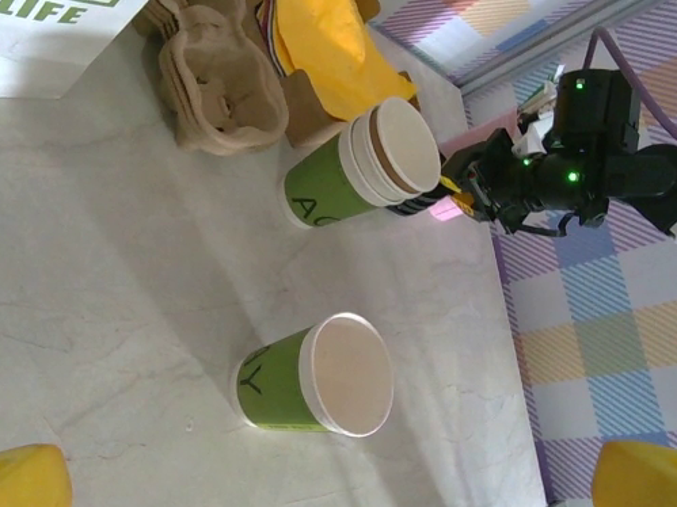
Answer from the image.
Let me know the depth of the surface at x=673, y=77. about 808 mm
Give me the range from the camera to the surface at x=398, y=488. about 540 mm
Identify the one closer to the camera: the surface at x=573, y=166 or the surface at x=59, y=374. the surface at x=59, y=374
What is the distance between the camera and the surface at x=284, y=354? about 381 mm
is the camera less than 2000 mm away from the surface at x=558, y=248 yep
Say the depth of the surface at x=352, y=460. about 503 mm
